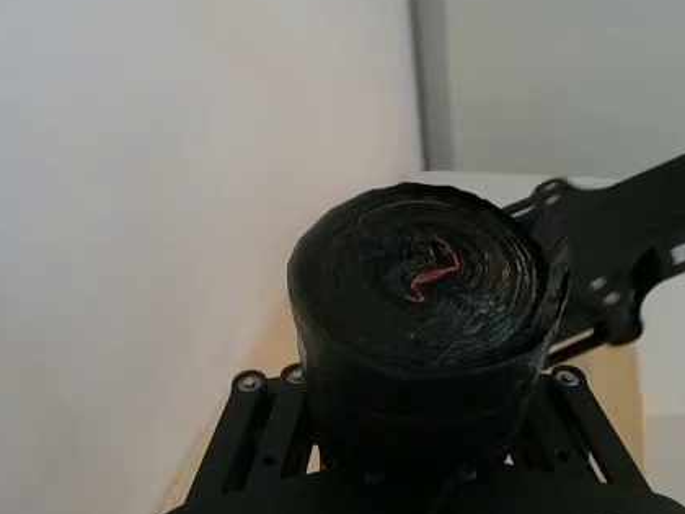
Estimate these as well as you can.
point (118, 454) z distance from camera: 33.0 cm.
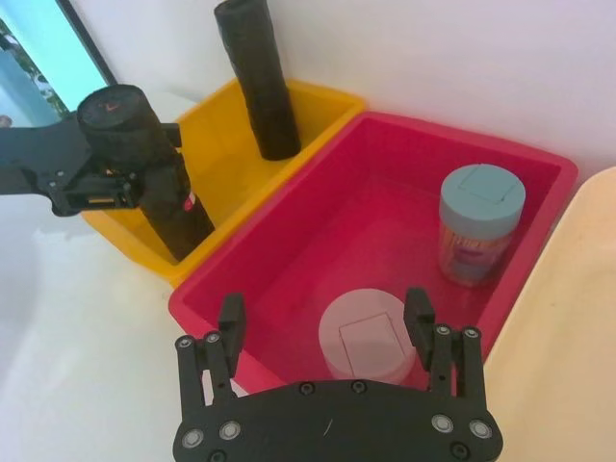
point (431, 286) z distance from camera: 29.0 cm.
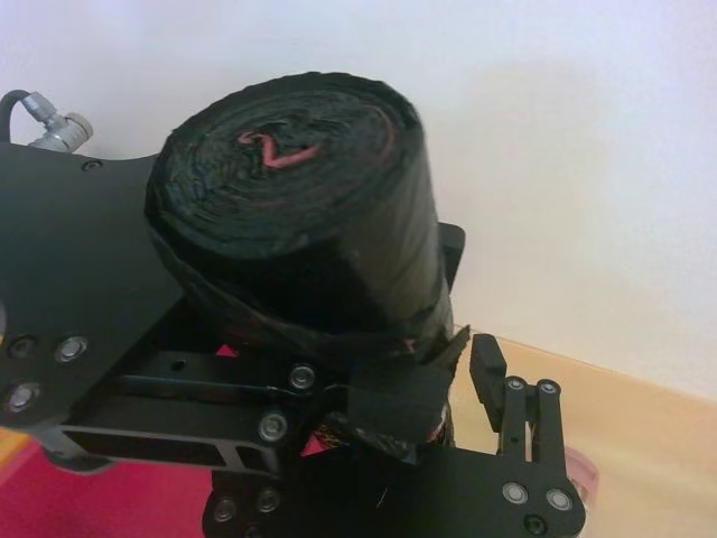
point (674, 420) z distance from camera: 29.8 cm.
